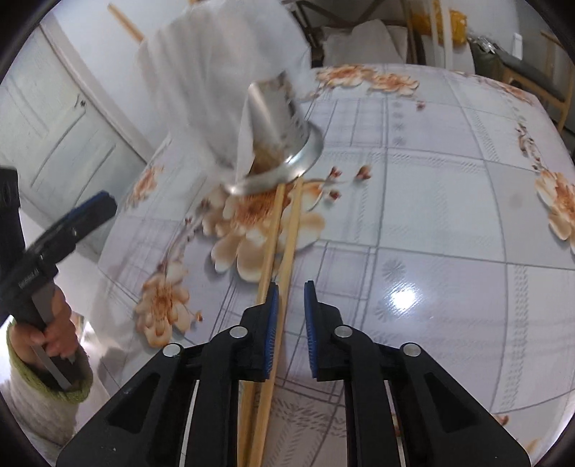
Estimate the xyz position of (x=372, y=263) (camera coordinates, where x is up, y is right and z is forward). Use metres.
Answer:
(-0.017, 0.049, 0.131)

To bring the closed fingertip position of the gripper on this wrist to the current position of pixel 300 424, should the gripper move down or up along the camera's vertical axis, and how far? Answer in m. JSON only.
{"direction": "down", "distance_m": 0.071}

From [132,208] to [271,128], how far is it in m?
0.284

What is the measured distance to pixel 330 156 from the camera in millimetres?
189

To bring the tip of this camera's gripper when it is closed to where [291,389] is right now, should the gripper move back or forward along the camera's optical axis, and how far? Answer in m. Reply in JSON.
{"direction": "back", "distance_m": 0.023}

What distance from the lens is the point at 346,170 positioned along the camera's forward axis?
175 mm

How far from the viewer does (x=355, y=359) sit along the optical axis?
6.3 cm

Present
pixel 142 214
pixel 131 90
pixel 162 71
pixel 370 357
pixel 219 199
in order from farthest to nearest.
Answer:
pixel 131 90 > pixel 142 214 > pixel 219 199 > pixel 162 71 > pixel 370 357

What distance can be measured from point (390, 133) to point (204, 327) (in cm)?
23.3

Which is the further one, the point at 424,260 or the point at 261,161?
the point at 261,161

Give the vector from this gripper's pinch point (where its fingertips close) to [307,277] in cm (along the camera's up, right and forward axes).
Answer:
(1.0, 0.8, 1.1)

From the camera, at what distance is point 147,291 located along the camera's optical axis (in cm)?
18.4

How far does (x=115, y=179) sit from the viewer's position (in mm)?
1191

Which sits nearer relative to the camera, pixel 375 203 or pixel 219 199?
pixel 375 203

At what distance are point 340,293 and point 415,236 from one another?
62 millimetres

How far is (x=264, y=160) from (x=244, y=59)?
90 millimetres

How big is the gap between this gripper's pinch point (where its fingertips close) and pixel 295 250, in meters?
0.036

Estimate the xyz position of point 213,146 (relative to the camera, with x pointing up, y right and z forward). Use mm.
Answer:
(65, -58, 143)

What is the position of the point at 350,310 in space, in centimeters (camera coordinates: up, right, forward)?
(-4.3, 3.3, 12.1)

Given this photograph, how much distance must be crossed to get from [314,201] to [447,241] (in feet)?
0.335

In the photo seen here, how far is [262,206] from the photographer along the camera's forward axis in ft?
0.608

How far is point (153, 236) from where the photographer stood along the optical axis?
0.735ft

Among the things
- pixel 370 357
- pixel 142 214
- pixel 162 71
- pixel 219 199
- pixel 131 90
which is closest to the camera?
pixel 370 357

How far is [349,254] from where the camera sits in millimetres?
139

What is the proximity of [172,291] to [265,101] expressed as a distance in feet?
0.573

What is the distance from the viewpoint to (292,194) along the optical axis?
0.180m

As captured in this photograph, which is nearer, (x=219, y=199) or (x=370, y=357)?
(x=370, y=357)
